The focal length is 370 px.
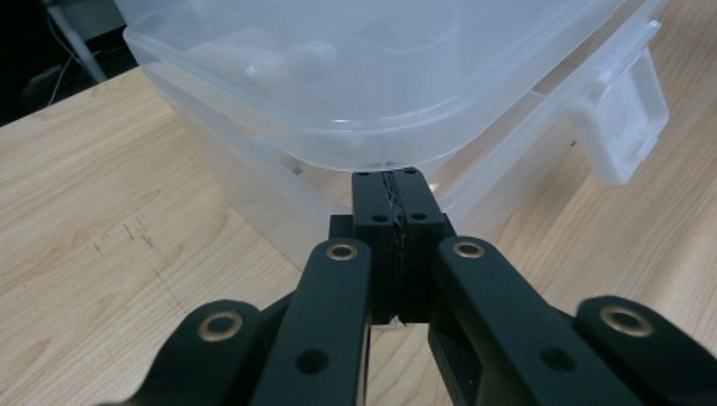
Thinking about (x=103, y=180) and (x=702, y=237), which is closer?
(x=702, y=237)

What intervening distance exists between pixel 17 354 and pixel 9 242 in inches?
3.55

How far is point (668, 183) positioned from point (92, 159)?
431mm

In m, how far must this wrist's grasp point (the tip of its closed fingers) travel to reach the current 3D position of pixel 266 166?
0.051

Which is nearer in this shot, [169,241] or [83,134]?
[169,241]

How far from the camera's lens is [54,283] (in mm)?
225

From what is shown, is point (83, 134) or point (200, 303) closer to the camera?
point (200, 303)

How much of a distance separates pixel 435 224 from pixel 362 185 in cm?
3.0

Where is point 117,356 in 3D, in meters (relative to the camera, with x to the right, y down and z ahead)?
(-0.129, 0.082, 0.195)

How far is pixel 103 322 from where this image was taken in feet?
0.679

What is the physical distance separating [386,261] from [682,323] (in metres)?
0.195

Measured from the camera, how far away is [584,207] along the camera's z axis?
23.8cm

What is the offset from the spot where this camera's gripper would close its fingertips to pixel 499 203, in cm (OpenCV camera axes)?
(7.3, -0.2, 10.5)

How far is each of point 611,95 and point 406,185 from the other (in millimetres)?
146

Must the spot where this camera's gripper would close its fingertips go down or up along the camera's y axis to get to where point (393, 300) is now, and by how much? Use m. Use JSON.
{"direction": "down", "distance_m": 0.022}

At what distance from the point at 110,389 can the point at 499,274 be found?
0.678ft

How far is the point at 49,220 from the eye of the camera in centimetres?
25.8

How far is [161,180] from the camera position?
0.278 metres

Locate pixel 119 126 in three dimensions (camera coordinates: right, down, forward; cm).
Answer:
(-21.2, -6.9, 32.3)

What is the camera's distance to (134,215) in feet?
0.842

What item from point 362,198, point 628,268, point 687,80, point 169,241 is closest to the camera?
point 362,198

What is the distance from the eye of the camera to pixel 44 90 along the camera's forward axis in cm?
151.3

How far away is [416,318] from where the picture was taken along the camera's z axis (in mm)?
91

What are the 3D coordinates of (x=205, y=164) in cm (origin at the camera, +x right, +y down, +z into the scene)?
(-11.9, -3.0, 28.6)

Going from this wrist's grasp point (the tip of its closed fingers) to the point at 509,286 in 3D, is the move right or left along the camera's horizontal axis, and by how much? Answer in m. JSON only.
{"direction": "right", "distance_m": 0.017}

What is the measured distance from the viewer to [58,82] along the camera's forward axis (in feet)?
5.009

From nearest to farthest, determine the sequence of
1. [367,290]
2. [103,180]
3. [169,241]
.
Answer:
[367,290], [169,241], [103,180]
